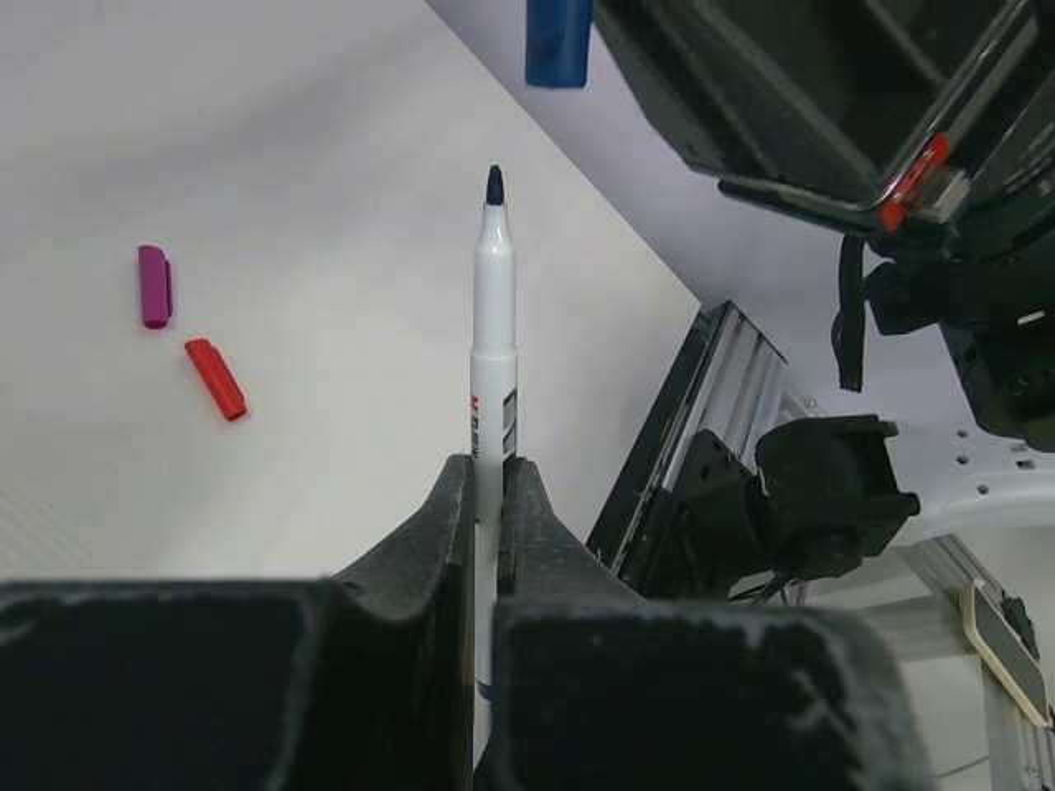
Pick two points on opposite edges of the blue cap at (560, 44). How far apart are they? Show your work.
Real size ≈ 1.0 cm
Edges: (526, 44), (589, 44)
Size in the image = 589 − 526 = 63 px
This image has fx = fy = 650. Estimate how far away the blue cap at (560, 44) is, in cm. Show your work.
Distance = focal length × real size / size in the image = 650 × 1.0 / 63 = 10.3 cm
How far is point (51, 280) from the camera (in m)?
0.288
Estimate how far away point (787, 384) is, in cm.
66.2
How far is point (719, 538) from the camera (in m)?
0.426
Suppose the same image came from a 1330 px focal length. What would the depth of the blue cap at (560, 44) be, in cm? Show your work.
Distance = focal length × real size / size in the image = 1330 × 1.0 / 63 = 21.1 cm
